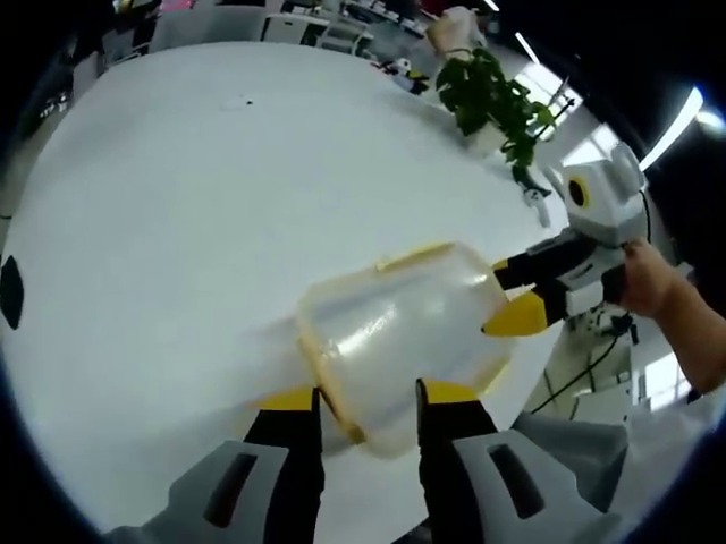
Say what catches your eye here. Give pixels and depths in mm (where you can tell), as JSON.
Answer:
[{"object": "potted plant", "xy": [496, 100], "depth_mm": 405}, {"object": "clear plastic container", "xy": [399, 330]}, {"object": "yellow latch", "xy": [416, 254]}]

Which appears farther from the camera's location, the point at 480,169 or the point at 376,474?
the point at 480,169

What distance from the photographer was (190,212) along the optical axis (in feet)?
0.579

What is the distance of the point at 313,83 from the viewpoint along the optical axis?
1.295ft

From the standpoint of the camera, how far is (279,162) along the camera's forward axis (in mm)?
250

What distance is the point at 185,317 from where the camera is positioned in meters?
0.143

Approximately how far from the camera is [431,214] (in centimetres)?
32.9

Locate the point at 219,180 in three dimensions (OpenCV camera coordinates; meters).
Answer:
(-0.157, -0.097, 0.204)

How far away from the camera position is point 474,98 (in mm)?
439

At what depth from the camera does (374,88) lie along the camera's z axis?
0.512 m

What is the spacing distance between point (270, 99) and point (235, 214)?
0.879 feet

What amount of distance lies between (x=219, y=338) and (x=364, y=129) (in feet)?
1.255

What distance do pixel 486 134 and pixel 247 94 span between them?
54.1 cm

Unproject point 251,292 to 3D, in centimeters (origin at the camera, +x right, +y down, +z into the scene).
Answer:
(-9.5, 1.6, 17.7)

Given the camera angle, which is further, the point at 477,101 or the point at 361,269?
the point at 477,101

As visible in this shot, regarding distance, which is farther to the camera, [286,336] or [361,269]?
[361,269]

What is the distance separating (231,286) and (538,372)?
0.433 metres

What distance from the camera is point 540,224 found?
0.605 meters
